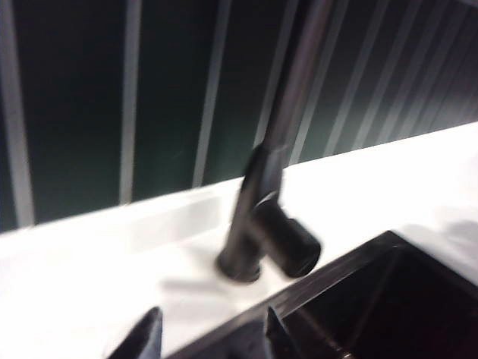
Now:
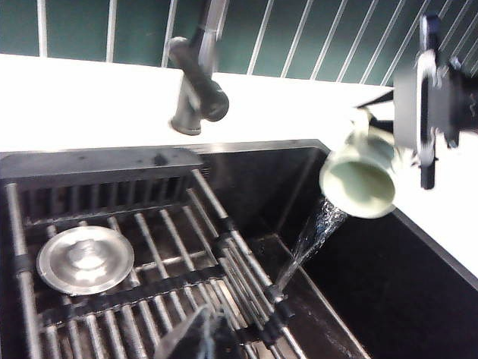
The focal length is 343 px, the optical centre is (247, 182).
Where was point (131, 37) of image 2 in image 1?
[155, 165]
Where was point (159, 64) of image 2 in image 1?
[190, 185]
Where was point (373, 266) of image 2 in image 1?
out of view
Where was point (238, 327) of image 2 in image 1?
out of view
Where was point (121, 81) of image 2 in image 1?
[145, 224]
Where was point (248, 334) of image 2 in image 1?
out of view
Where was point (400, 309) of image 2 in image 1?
out of view
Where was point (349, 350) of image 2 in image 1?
out of view
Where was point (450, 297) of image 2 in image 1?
out of view
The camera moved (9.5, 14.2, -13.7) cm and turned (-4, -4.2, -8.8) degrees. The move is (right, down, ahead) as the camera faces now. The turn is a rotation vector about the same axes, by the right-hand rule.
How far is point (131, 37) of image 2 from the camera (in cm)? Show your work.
In image 1: (155, 165)
Lens distortion: small
Without the rotation = (155, 165) rotated by (4, 4.2, 8.8) degrees = (186, 130)
Disparity in y = 130 - 37 = 93 px
Pixels from centre = 130 - 182 = -52 px
Depth = (focal length × move down - pixels from centre × move ahead) / disparity = (343 × 14.2 - (-52) × (-13.7)) / 93 = (4870.6 - 712.4) / 93 = 4158.2 / 93 = 44.7 cm
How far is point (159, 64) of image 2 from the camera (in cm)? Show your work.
In image 1: (190, 185)
Lens distortion: small
Without the rotation = (190, 185) rotated by (4, 4.2, 8.8) degrees = (217, 154)
Disparity in y = 154 - 64 = 90 px
Pixels from centre = 154 - 182 = -28 px
Depth = (focal length × move down - pixels from centre × move ahead) / disparity = (343 × 14.2 - (-28) × (-13.7)) / 90 = (4870.6 - 383.6) / 90 = 4487 / 90 = 49.9 cm
